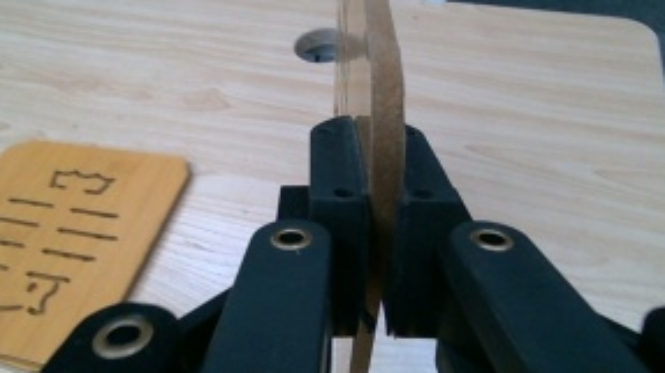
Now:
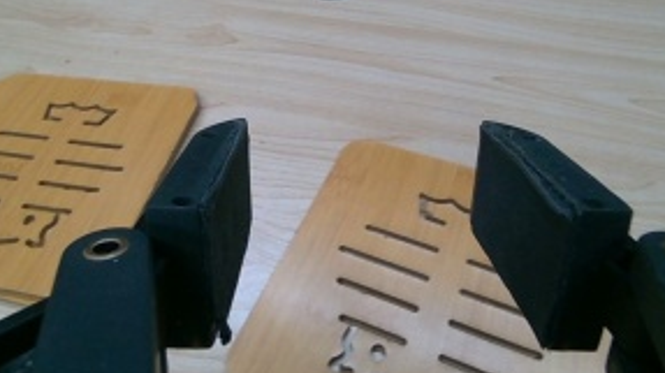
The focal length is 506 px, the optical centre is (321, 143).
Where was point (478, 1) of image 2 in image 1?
[458, 65]
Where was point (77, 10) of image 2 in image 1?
[86, 73]
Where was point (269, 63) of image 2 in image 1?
[258, 130]
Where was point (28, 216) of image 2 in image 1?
[32, 284]
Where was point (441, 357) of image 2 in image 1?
out of view
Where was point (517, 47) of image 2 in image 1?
[491, 114]
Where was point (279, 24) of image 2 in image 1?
[269, 89]
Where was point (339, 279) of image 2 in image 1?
hidden
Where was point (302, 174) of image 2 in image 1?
hidden
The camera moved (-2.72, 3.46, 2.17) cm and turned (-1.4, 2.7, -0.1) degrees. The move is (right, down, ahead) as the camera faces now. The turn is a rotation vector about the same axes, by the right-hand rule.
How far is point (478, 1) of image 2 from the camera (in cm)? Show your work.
Same point in image 1: (458, 65)
Lens distortion: small
With the camera's turn undone = (458, 65) rotated by (1.4, -2.7, 0.1) degrees = (433, 53)
Disparity in y = 53 − 1 = 52 px
Pixels from centre = 53 − 143 = -90 px
Depth = (focal length × move down − pixels from centre × move ahead) / disparity = (506 × 3.46 − (-90) × 2.17) / 52 = (1750.76 − (-195.3)) / 52 = 1946.06 / 52 = 37.4 cm
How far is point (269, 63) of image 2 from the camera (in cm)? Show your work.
Same point in image 1: (258, 130)
Lens distortion: small
With the camera's turn undone = (258, 130) rotated by (1.4, -2.7, 0.1) degrees = (234, 117)
Disparity in y = 117 − 63 = 54 px
Pixels from centre = 117 − 143 = -26 px
Depth = (focal length × move down − pixels from centre × move ahead) / disparity = (506 × 3.46 − (-26) × 2.17) / 54 = (1750.76 − (-56.42)) / 54 = 1807.18 / 54 = 33.5 cm
